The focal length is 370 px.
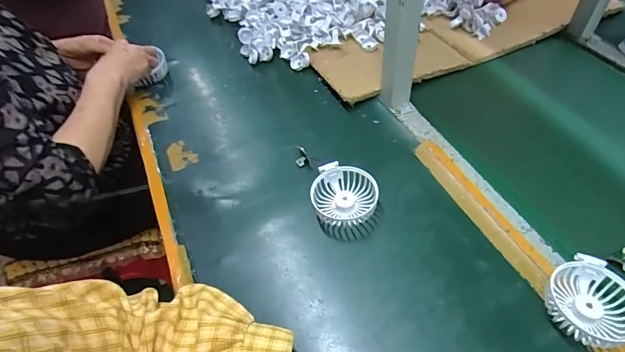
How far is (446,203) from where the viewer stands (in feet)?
1.619

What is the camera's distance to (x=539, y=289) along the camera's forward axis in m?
0.401

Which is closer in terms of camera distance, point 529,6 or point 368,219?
point 368,219

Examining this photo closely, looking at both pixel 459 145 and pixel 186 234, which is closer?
pixel 186 234

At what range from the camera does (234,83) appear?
2.387 ft

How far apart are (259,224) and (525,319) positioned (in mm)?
346

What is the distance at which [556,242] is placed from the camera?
499 mm

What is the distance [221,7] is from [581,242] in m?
0.820

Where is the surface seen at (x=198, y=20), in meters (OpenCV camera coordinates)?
(-0.260, -0.356, 0.902)

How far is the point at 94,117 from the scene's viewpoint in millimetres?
575

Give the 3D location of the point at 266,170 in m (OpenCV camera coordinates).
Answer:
(-0.069, -0.007, 0.581)

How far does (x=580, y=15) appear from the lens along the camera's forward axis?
2.241 feet

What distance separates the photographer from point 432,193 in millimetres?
511

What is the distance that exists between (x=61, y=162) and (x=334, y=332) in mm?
418

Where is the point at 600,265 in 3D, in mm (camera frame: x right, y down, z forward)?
(323, 100, 386)

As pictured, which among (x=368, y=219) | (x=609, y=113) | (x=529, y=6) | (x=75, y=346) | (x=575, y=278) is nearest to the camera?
(x=75, y=346)

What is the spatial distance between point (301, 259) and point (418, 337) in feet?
0.555

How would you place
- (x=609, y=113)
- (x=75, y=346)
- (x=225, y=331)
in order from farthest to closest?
(x=609, y=113) → (x=225, y=331) → (x=75, y=346)

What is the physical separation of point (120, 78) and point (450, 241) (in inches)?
22.32

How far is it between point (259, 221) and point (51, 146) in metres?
0.285

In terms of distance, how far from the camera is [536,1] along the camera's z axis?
2.687 feet

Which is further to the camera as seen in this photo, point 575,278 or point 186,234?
point 186,234

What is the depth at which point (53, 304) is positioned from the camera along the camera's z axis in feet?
1.017
